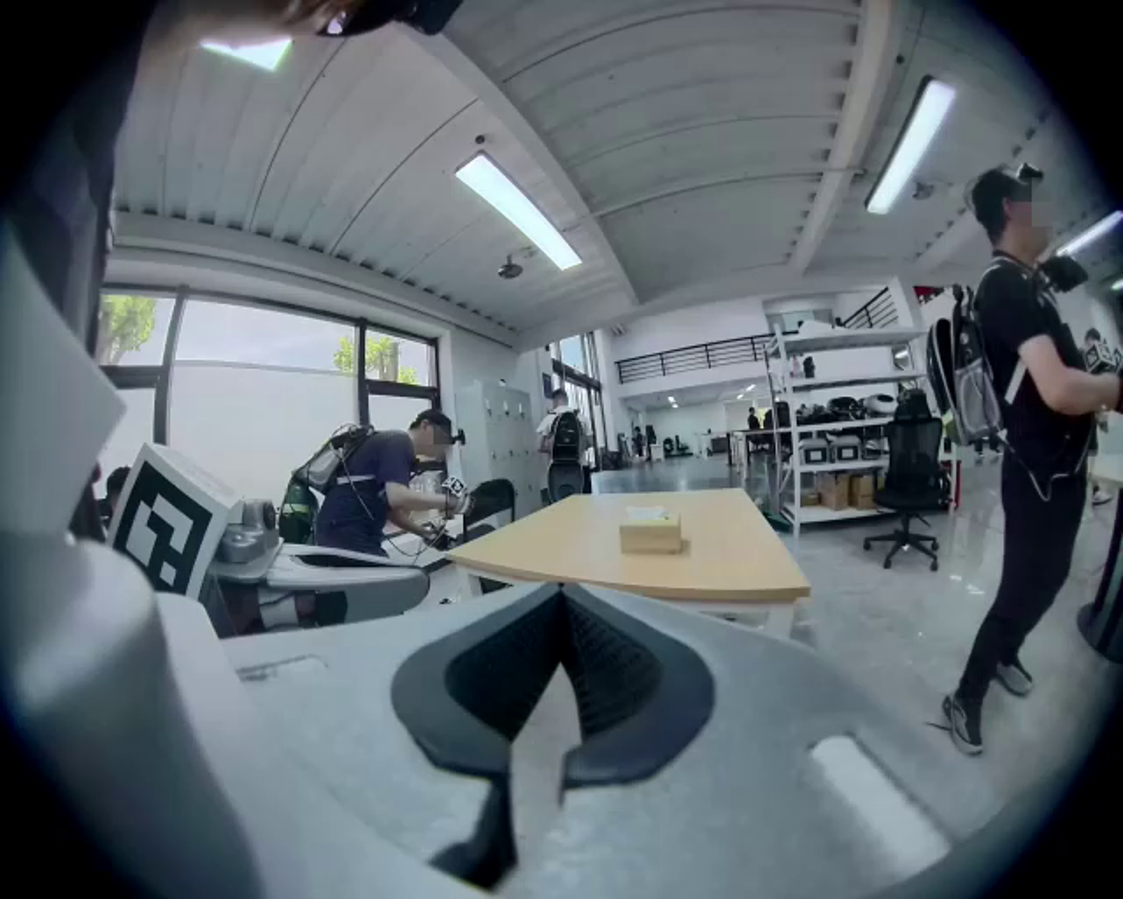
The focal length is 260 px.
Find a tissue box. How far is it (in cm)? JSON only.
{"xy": [644, 529], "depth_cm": 66.2}
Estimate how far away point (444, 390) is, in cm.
274.7
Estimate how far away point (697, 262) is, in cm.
222.3
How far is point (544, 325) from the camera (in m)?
3.36
